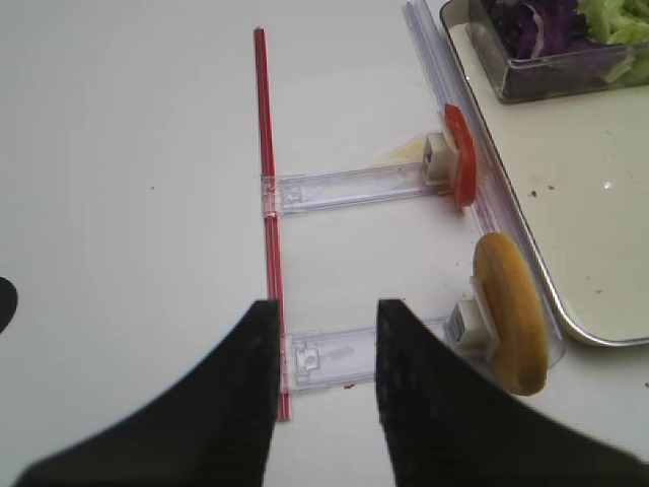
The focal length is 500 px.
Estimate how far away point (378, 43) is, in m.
0.501
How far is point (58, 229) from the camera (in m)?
0.402
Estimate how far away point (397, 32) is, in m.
0.509
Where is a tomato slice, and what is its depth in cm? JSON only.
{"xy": [464, 185], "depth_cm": 34.8}
